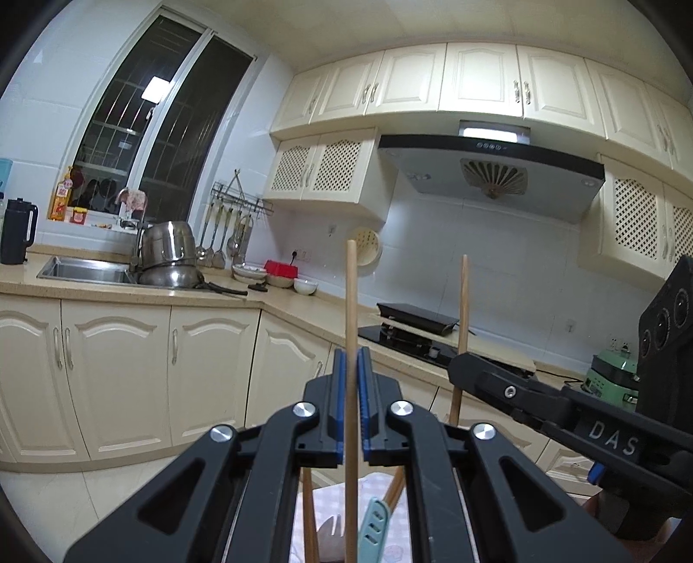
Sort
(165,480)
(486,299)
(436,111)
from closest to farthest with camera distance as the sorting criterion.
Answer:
(165,480)
(436,111)
(486,299)

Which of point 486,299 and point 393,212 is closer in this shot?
point 486,299

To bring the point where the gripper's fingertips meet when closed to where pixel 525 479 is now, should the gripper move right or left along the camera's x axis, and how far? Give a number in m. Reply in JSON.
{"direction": "right", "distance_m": 0.045}

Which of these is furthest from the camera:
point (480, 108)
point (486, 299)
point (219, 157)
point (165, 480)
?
point (219, 157)

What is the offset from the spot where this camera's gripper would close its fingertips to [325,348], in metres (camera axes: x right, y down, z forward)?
(-0.087, 0.179, 0.816)

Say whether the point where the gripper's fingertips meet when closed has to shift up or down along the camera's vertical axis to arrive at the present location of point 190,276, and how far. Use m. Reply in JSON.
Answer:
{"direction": "up", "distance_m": 0.088}

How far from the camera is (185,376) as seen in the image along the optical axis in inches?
34.39

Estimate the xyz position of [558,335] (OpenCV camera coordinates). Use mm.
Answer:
(986, 215, 955)

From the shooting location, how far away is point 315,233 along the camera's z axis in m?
1.743

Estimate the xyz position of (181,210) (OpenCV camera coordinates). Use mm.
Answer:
(-983, -463, 1287)

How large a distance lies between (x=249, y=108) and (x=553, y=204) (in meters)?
1.765

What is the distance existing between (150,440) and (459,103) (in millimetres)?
1908

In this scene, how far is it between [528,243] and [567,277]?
262 millimetres

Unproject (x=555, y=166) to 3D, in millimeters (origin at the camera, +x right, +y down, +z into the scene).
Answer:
(675, -403, 605)

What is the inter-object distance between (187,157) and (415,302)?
5.041 ft

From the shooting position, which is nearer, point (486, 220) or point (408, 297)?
point (486, 220)

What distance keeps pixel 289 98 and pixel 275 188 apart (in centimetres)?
66.4

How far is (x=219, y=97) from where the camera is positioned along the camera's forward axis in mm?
1184

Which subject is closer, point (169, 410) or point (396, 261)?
point (169, 410)

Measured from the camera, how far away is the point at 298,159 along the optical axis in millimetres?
1466

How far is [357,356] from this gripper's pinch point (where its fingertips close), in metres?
0.012

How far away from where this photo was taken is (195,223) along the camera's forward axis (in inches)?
52.40

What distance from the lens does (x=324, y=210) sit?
1.540m

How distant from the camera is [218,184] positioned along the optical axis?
1.338 m

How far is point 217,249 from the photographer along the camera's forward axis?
145.4 cm

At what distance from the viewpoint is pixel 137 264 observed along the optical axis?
0.919 metres

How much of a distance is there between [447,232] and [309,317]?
0.815m
